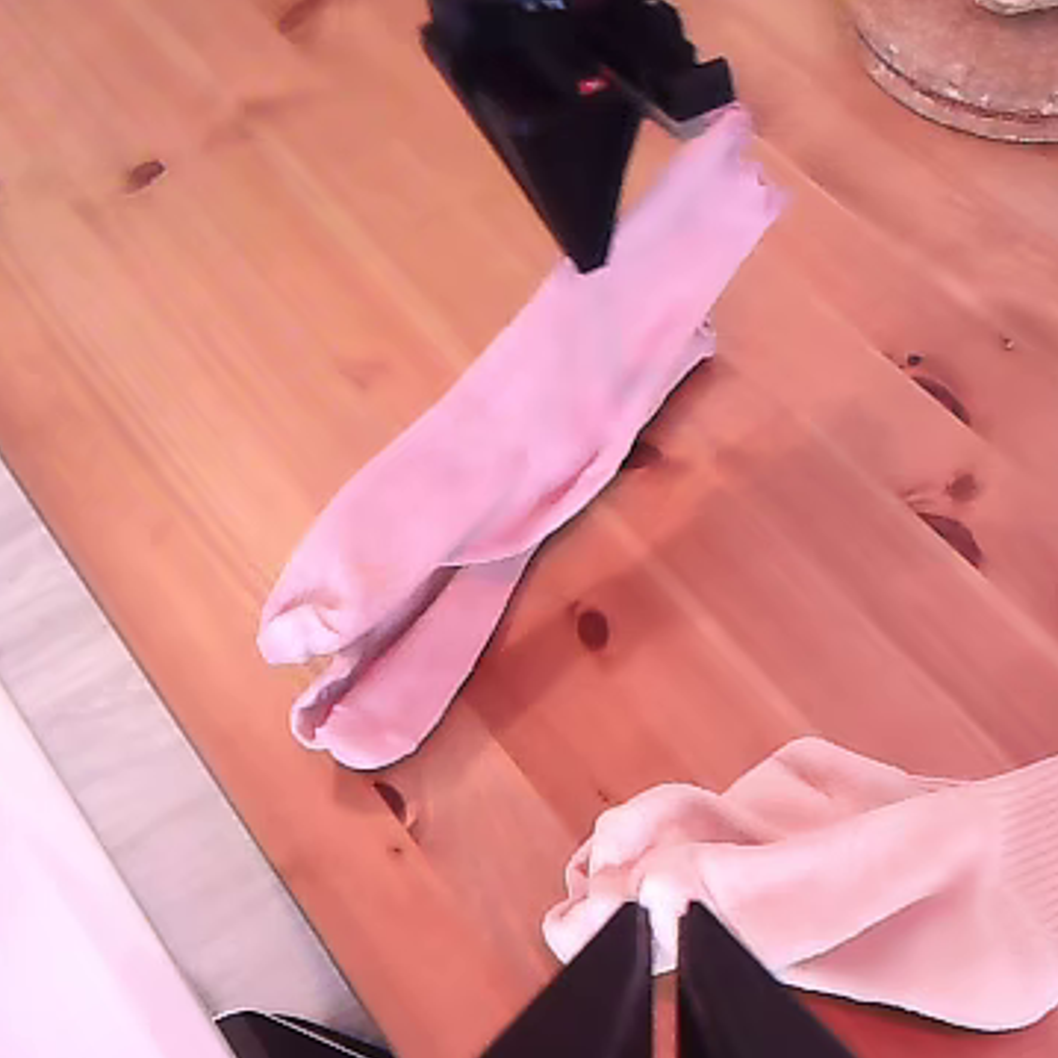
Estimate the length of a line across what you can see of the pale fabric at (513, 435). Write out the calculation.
Actual size ≈ 26.4 cm
Opposite edges: (295, 731), (747, 120)
Size in pixels = √((747 − 295)² + (731 − 120)²) = 760 px
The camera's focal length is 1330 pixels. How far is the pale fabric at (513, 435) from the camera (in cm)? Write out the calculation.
Depth = focal length × actual size / size in pixels = 1330 × 26.4 / 760 = 46.2 cm
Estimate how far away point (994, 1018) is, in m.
0.393
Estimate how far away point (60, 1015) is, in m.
0.404
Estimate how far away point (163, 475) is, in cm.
53.3
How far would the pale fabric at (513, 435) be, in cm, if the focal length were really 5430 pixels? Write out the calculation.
Depth = focal length × actual size / size in pixels = 5430 × 26.4 / 760 = 188.6 cm
